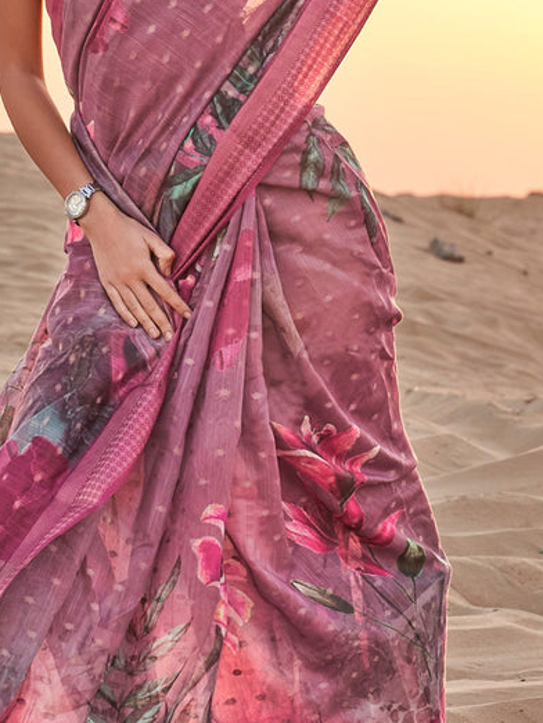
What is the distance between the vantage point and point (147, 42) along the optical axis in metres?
2.62

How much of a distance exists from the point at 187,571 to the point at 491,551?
107 inches

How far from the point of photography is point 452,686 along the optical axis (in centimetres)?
383

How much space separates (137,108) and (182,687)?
3.29ft

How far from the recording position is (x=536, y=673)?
3892 mm

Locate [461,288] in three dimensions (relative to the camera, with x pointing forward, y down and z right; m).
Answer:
(11.21, -0.55, 1.43)

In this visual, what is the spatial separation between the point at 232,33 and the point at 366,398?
703 millimetres

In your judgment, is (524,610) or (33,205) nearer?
(524,610)

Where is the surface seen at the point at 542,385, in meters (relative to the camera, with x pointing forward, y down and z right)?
(8.91, 0.14, 1.60)

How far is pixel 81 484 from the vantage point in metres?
2.47

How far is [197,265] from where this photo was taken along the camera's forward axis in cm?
263

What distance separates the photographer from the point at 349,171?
2720 millimetres

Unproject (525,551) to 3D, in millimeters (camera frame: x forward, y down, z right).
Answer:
(5055, 631, 846)

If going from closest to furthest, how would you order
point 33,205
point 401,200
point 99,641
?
point 99,641 → point 33,205 → point 401,200

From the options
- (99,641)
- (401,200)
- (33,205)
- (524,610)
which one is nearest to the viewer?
(99,641)

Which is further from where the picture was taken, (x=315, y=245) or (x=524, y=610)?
(x=524, y=610)

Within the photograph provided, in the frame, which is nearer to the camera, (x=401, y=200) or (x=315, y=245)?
(x=315, y=245)

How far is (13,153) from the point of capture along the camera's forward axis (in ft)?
44.8

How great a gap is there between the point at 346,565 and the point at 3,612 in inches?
23.6

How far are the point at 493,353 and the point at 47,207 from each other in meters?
4.05

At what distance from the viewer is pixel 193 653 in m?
2.48

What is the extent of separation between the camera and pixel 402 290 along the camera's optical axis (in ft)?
35.0

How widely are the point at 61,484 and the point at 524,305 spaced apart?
8899 millimetres
